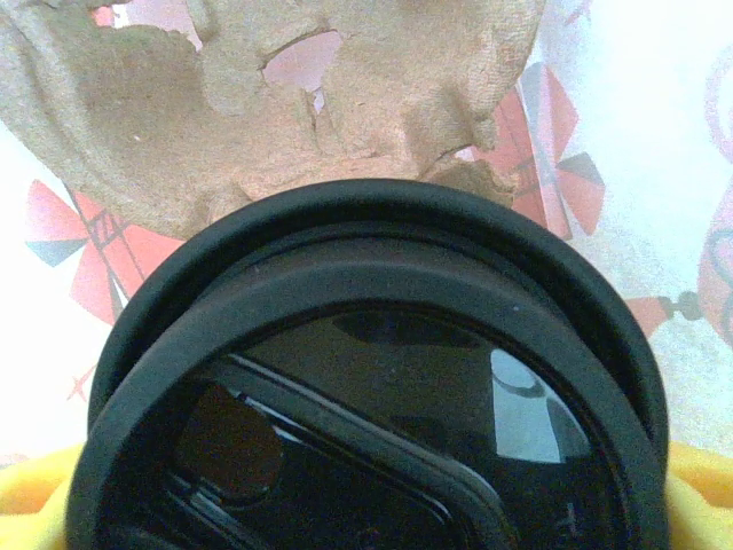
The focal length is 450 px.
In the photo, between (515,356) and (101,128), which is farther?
(101,128)

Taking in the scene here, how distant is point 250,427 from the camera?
66 millimetres

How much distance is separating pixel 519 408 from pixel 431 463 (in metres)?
0.015

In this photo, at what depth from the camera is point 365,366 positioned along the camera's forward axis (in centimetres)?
6.4

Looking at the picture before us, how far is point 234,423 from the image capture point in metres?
0.066

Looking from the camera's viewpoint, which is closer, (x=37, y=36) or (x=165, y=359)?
(x=165, y=359)

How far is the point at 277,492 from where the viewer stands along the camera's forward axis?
2.65 inches

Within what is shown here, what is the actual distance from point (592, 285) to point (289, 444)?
0.052 metres

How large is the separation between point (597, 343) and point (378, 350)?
38mm

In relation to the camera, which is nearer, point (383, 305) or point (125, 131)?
point (383, 305)

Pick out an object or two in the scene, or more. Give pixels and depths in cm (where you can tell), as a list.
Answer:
- brown moulded-pulp carrier (286, 103)
- takeout coffee (378, 424): 6.4 cm

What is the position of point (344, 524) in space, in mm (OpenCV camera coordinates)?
(-3, 37, 67)

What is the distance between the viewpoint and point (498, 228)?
68 millimetres

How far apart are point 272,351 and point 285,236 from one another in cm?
1.8

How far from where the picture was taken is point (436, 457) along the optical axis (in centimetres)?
6.4

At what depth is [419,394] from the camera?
0.064 metres

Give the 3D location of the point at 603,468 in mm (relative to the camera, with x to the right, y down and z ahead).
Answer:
(34, 27, 63)

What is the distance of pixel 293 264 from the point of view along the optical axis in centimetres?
6.2
